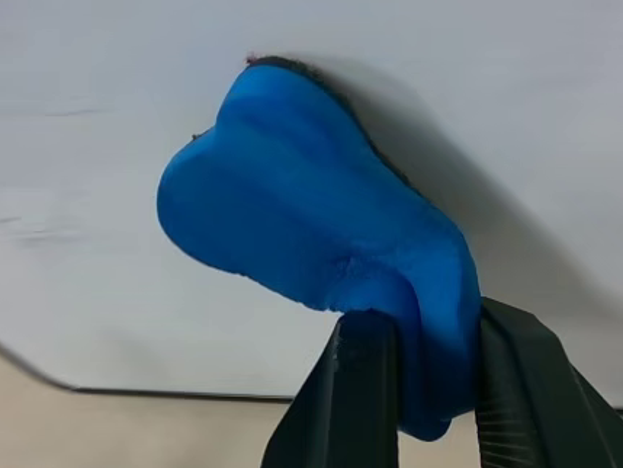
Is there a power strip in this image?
No
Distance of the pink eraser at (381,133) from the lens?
I'd need a view that shows the pink eraser, and this one doesn't.
Find the small bright blue eraser and give the pixel.
(314,228)
Checking: how far is pixel (326,218) from my camera right now?
From the lens, pixel (326,218) is about 0.087 m away.
